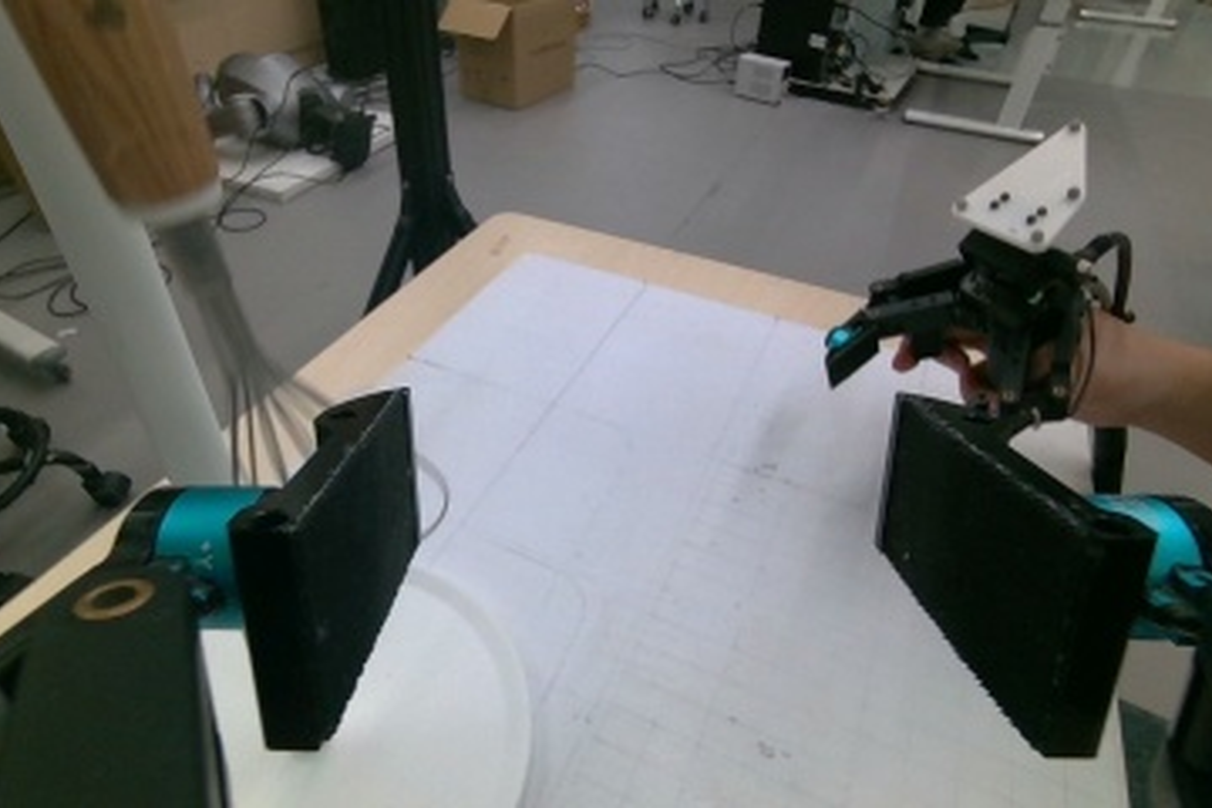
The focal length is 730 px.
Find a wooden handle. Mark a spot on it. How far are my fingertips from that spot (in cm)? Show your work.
Where the fingertips would meet: pixel (641, 452), depth ≈ 11.4 cm
Wooden handle: pixel (99, 42), depth ≈ 11.2 cm
Ahead = object depth − fingertip depth = 11.2 − 11.4 = -0.2 cm
Right of the fingertips ≈ -8.4 cm
Down from the fingertips ≈ -6.4 cm
Distance = √(ahead² + right² + down²) = √((-0.2)² + (-8.4)² + (-6.4)²) = 10.6 cm
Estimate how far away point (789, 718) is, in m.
0.372
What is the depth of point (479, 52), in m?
2.772
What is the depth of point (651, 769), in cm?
35.0
